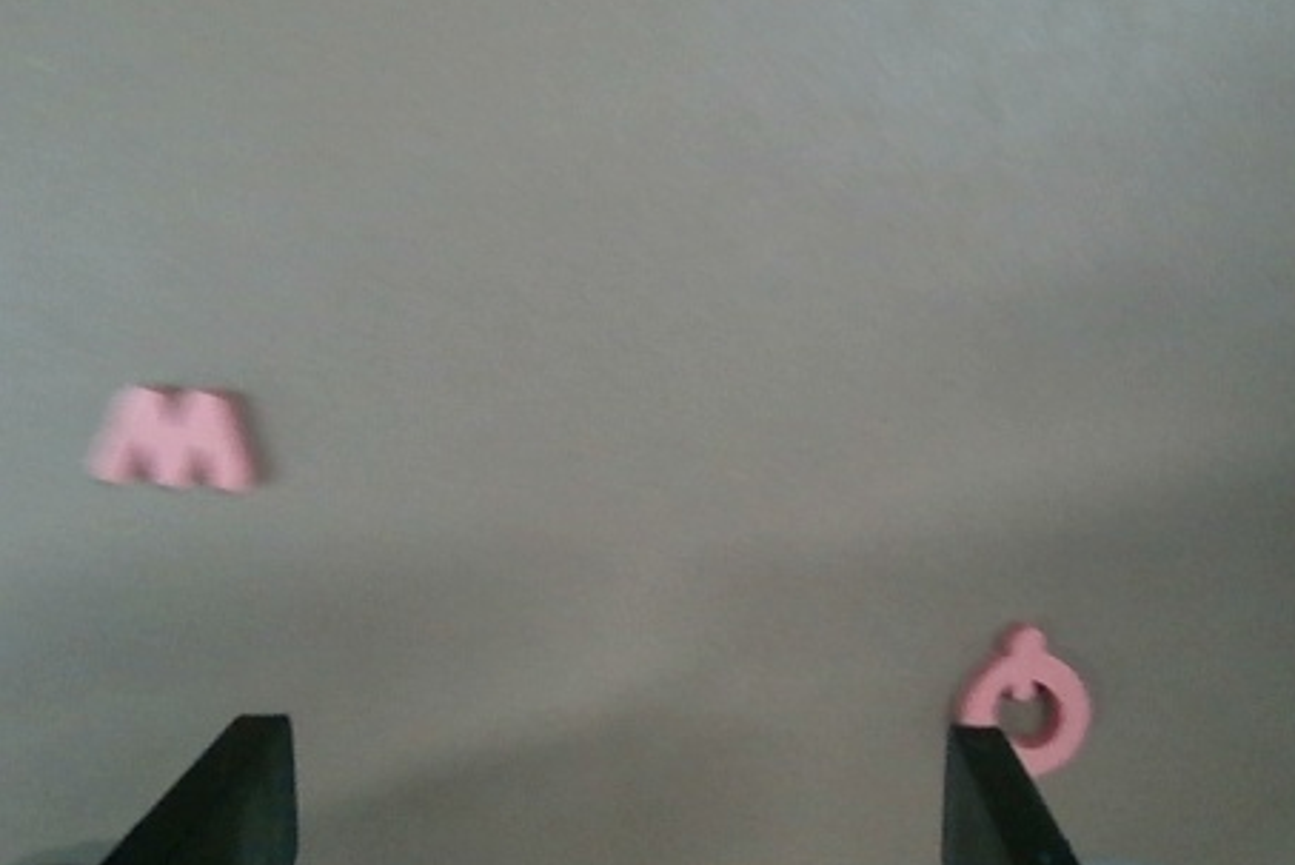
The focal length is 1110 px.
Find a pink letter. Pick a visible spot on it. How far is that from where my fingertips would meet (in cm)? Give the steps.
Where the fingertips would meet: at (621, 778), depth ≈ 16.4 cm
Pink letter: at (178, 435), depth ≈ 26.1 cm
Ahead = object depth - fingertip depth = 26.1 - 16.4 = 9.7 cm
Right of the fingertips ≈ -11.1 cm
Down from the fingertips ≈ -4.4 cm
Straight-line distance = sqrt(ahead^2 + right^2 + down^2) = sqrt(9.7^2 + (-11.1)^2 + (-4.4)^2) = 15.4 cm
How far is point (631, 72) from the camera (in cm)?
27.0
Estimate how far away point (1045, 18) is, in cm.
27.5
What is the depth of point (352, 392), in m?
0.27
